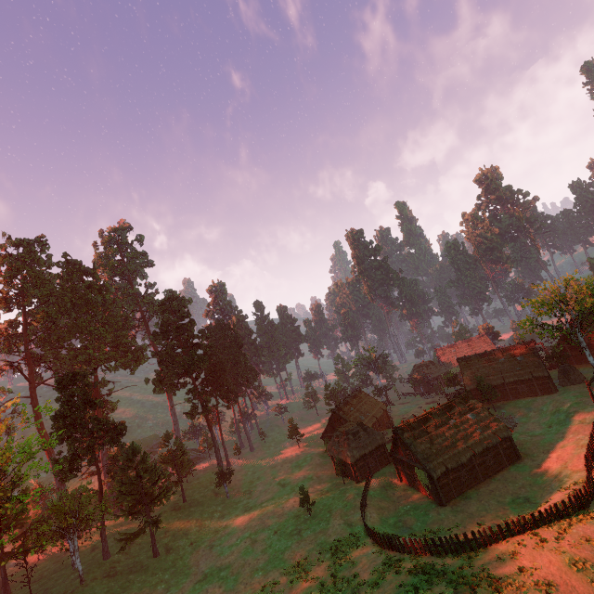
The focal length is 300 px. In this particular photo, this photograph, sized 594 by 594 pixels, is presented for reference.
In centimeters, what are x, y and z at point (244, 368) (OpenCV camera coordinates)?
(-1286, 1741, 7281)

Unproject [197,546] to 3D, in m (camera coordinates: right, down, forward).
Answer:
(-12.82, 32.02, 38.16)

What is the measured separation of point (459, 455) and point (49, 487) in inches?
1697

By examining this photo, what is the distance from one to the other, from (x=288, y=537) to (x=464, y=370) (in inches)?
1625

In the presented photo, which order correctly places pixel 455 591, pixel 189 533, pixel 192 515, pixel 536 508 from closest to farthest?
pixel 455 591 → pixel 536 508 → pixel 189 533 → pixel 192 515

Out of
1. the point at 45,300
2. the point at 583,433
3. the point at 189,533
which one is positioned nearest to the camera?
the point at 583,433

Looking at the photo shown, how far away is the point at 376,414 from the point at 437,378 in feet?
78.1

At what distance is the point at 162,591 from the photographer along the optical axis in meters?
31.9

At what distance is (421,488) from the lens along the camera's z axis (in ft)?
117

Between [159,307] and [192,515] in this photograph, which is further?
[159,307]

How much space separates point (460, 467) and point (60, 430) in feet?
161

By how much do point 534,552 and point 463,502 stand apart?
41.8ft

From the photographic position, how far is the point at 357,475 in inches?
1617

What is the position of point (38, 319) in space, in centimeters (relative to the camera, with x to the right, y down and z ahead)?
(-4452, 392, 5116)

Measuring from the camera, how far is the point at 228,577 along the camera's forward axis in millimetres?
30875

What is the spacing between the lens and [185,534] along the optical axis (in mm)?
40531

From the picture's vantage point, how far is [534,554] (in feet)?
65.2

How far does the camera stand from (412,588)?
68.2 feet

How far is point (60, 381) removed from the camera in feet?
125

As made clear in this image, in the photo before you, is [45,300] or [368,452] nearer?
[368,452]

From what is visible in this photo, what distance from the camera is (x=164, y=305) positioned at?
5891 centimetres

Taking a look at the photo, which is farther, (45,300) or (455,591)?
(45,300)

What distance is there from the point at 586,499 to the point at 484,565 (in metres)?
9.52
